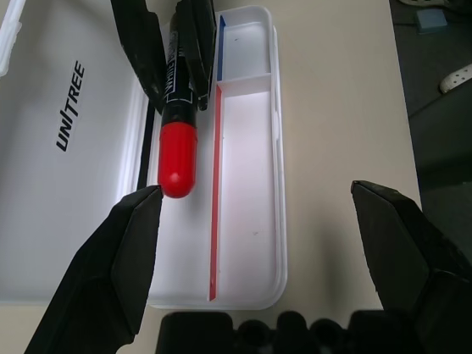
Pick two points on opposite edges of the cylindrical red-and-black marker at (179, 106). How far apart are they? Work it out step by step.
Real span: about 1.6 cm
Opposite edges: (163, 105), (195, 107)
Span in pixels = sqrt((195 - 163)^2 + (107 - 105)^2) = 32 px
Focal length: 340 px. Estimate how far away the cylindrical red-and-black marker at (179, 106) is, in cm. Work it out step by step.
Distance from the camera = focal length * real span / span in pixels = 340 * 1.6 / 32 = 17.0 cm
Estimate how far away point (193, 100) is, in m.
0.170
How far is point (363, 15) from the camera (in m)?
0.225
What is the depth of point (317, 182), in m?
0.189
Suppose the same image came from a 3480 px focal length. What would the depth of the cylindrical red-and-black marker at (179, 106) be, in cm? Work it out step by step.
Distance from the camera = focal length * real span / span in pixels = 3480 * 1.6 / 32 = 174.0 cm
